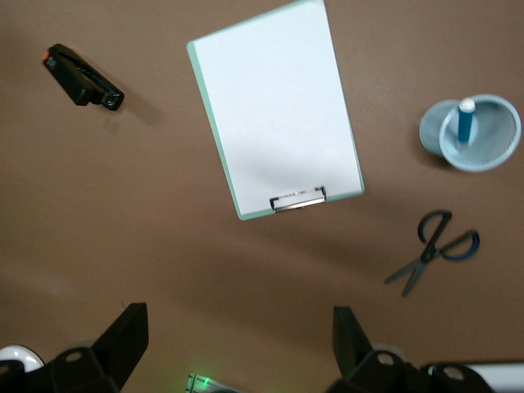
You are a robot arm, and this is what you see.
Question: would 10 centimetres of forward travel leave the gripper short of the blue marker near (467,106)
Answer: yes

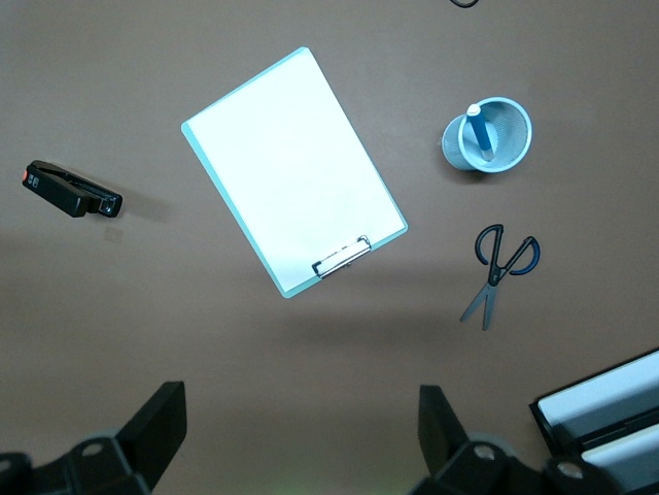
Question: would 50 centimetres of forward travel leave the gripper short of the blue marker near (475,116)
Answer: no

